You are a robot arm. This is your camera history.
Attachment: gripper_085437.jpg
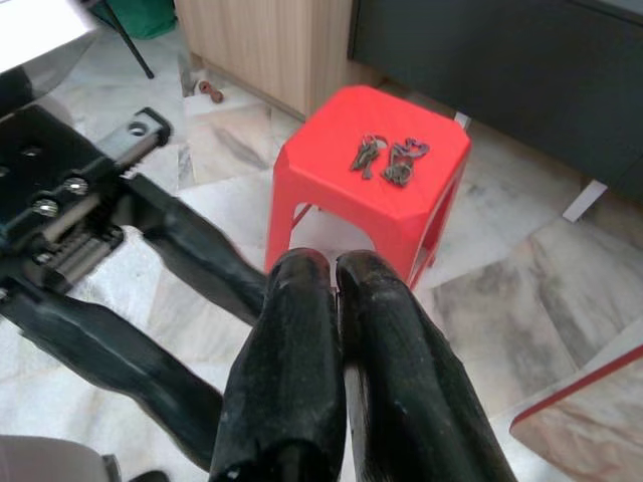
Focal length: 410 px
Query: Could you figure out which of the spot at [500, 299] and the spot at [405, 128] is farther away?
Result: The spot at [500, 299].
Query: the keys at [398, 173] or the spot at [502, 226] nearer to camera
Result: The keys at [398, 173].
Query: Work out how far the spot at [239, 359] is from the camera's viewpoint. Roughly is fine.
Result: 65 mm.
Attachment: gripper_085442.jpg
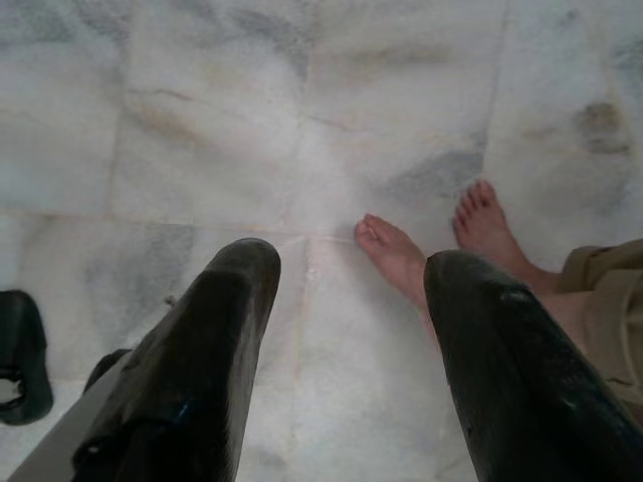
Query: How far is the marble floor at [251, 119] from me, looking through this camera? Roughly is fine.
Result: 660 mm.
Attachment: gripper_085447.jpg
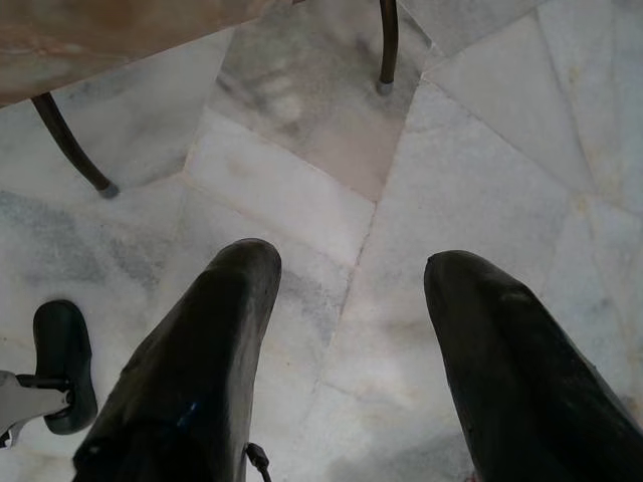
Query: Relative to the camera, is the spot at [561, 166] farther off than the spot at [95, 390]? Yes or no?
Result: Yes.
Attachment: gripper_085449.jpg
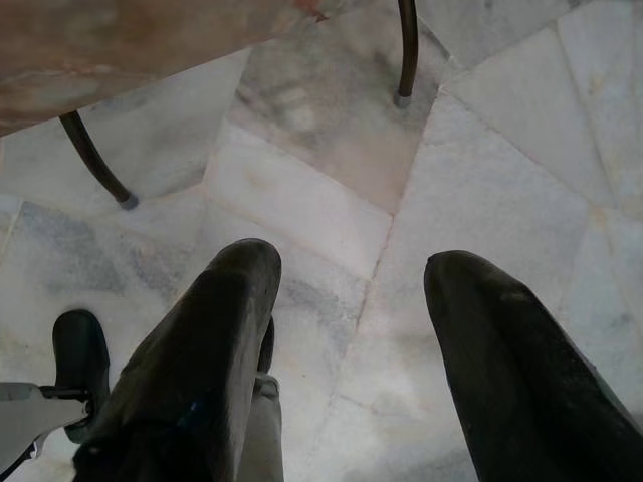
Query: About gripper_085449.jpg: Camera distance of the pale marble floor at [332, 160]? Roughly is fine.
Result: 664 mm.
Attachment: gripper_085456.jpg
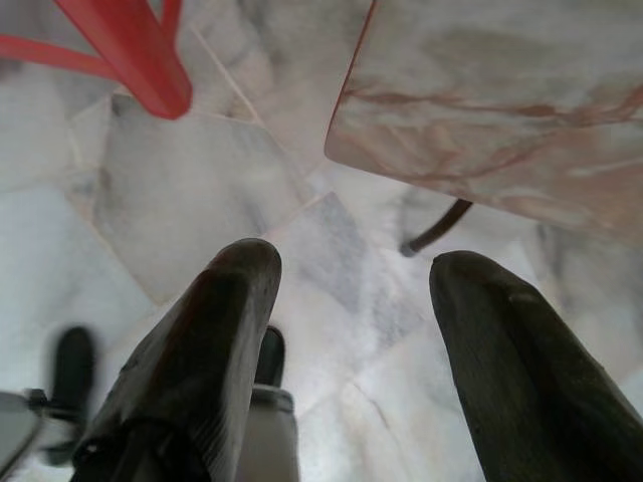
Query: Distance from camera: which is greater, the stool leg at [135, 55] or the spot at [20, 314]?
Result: The spot at [20, 314].
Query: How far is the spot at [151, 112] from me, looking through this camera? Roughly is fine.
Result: 642 mm.
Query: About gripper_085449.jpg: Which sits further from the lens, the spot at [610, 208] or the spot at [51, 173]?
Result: The spot at [610, 208].
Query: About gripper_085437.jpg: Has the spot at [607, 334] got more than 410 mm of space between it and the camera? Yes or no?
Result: Yes.
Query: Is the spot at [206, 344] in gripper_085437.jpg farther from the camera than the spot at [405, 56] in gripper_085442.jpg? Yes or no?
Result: Yes.
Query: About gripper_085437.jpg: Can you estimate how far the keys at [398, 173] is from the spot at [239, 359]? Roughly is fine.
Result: 594 mm.
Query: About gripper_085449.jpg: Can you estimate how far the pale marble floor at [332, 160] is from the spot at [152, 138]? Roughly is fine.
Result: 286 mm.
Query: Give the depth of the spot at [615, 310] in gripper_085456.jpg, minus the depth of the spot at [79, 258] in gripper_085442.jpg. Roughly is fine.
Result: 150 mm.
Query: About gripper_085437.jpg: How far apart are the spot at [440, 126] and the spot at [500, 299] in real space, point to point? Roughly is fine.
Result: 511 mm.
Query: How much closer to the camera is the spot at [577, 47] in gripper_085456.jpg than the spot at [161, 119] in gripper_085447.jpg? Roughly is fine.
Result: 436 mm.
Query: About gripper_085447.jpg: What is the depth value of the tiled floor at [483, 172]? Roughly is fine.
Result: 701 mm.
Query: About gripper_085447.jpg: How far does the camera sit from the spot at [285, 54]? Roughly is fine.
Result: 662 mm.
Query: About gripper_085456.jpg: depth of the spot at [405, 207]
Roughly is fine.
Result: 705 mm.
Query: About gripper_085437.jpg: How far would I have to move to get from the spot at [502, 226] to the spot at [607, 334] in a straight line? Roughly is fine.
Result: 357 mm.
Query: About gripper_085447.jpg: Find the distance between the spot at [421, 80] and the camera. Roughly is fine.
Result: 689 mm.
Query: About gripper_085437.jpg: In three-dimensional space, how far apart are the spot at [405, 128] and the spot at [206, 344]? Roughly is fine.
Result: 626 mm.
